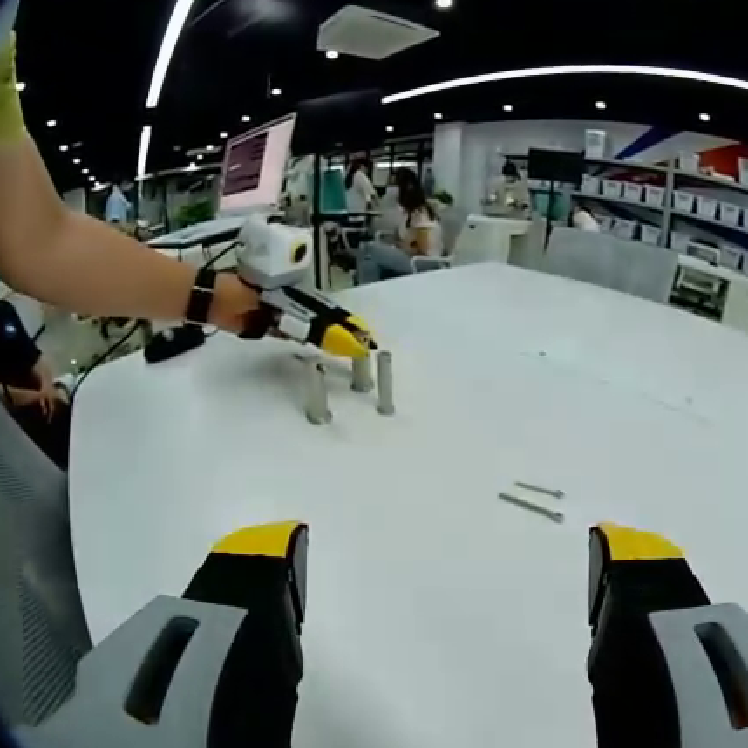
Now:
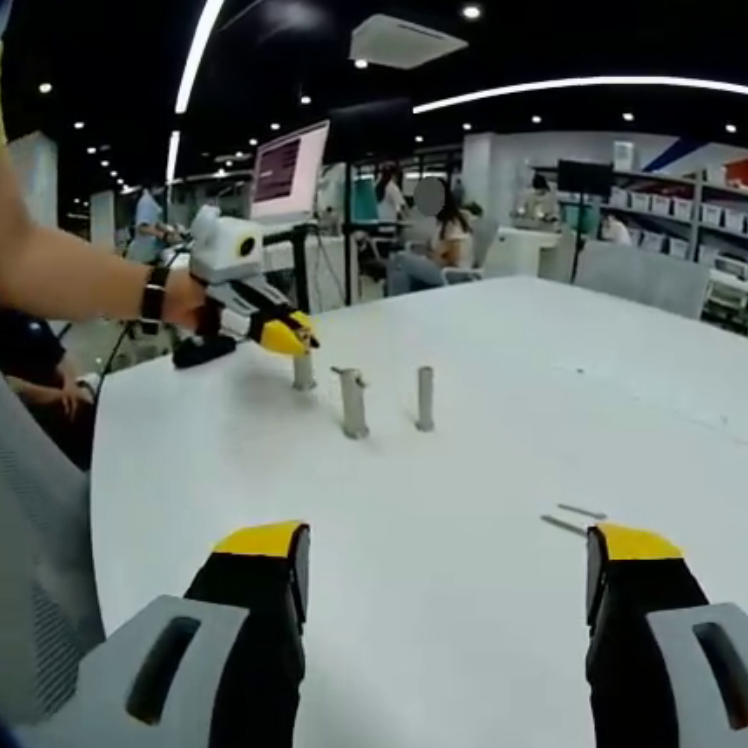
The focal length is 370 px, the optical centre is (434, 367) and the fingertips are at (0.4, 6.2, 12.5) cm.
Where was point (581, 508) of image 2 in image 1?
[540, 486]
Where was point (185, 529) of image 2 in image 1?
[164, 524]
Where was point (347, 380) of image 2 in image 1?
[309, 367]
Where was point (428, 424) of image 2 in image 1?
[389, 408]
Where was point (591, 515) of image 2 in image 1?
[550, 493]
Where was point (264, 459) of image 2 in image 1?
[233, 448]
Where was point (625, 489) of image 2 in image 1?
[593, 473]
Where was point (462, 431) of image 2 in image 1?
[426, 415]
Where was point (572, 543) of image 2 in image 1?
[533, 522]
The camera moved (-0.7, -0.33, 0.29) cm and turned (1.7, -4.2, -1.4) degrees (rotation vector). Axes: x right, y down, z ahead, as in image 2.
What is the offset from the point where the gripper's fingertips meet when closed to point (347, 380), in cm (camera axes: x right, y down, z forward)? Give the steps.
Same point in image 1: (309, 367)
Lens distortion: small
Without the rotation = (309, 367) rotated by (-1.7, 4.2, 1.4) degrees = (338, 375)
Parallax in x = 338 − 347 = -9 px, too small to triangulate
Depth by eye ≈ 31.7 cm
Right of the camera = (x − centre x) × depth / focal length = (347 − 434) × 31.7 / 370 = -7.5 cm
Down from the camera = (y − centre y) × depth / focal length = (380 − 367) × 31.7 / 370 = 1.1 cm
From the fingertips = (right, down, depth) − fingertips = (-7.5, 1.1, 31.7) − (0.4, 6.2, 12.5) = (-7.9, -5.1, 19.2) cm
Between the fingers? no
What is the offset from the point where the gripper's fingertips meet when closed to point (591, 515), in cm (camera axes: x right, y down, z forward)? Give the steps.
Same point in image 1: (550, 493)
Lens distortion: significant, but it mostly cancels in the depth
Without the rotation = (550, 493) rotated by (-1.7, 4.2, 1.4) degrees = (579, 512)
Parallax in x = 579 − 591 = -12 px
Pixels from centre = 579 − 434 = 145 px
Depth = (focal length × move right − pixels from centre × move ahead) / parallax = (370 × (-0.7) − 145 × 0.29) / (-12) = (-259 − 42.05) / (-12) = -301.05 / (-12) = 25.1 cm
Right of the camera ≈ 12.1 cm
Down from the camera ≈ 11.4 cm
From the fingertips = (right, down, depth) − fingertips = (12.1, 11.4, 25.1) − (0.4, 6.2, 12.5) = (11.7, 5.2, 12.6) cm
Between the fingers? no
